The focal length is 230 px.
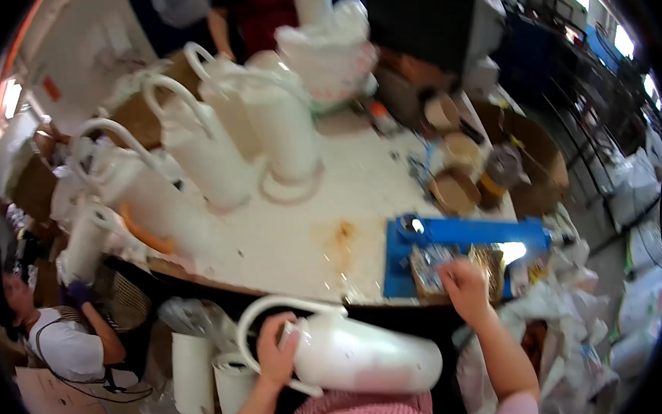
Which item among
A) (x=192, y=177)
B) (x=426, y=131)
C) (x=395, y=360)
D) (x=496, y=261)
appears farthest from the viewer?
(x=426, y=131)

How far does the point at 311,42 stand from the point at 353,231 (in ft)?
1.703

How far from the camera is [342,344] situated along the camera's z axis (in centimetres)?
35.8

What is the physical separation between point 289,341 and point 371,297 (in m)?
0.225

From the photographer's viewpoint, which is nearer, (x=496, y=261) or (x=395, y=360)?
(x=395, y=360)

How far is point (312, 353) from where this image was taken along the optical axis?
0.338 m

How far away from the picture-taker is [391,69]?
647 mm

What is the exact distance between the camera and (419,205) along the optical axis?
0.616 meters

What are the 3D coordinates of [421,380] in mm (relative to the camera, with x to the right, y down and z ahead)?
(192, 357, 356)

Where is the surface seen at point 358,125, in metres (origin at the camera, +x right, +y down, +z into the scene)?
(0.097, -0.286, 0.783)

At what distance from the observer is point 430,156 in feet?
2.277

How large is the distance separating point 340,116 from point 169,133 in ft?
1.927

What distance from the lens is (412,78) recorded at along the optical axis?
606 mm

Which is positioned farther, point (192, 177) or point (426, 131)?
point (426, 131)

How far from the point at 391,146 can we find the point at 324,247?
15.48 inches

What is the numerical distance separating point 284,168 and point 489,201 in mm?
640

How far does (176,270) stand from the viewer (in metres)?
0.592

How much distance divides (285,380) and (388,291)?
0.299 metres

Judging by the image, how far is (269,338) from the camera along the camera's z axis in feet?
1.166

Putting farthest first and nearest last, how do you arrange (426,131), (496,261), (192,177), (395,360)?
(426,131)
(192,177)
(496,261)
(395,360)

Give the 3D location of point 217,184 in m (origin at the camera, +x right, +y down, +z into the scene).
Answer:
(-0.331, -0.066, 0.623)

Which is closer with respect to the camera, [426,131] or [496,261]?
[496,261]

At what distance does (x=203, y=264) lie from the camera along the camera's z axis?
58.6 centimetres
